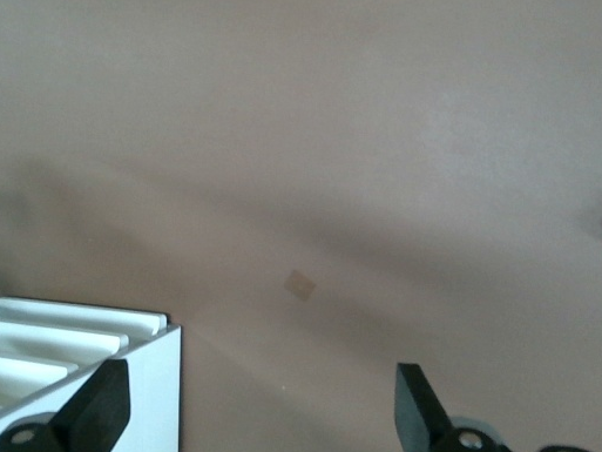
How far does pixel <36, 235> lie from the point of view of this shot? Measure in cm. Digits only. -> 58.2
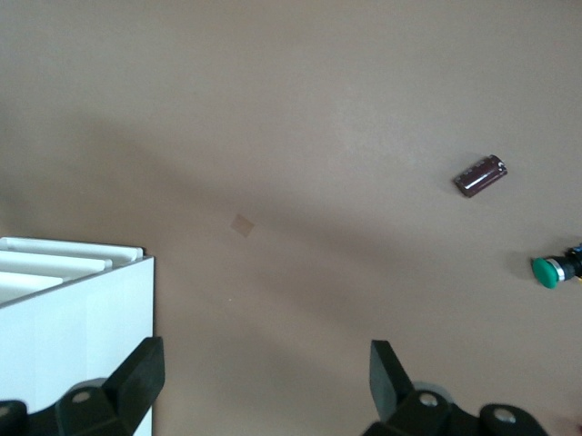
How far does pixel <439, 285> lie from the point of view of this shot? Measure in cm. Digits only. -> 46.8
